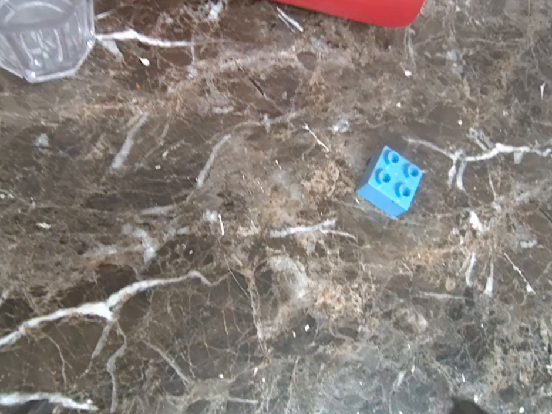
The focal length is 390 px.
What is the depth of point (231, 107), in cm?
27.6
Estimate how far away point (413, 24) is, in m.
0.340
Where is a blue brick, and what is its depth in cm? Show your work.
Position in the image: (389, 185)
Edge pixels: (375, 206), (406, 159)
Apparent span = √((406 - 375)² + (206 - 159)²) = 56 px
True span ≈ 3.7 cm
Distance from the camera = focal length · true span / apparent span = 390 · 3.7 / 56 = 25.8 cm
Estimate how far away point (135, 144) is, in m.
0.253
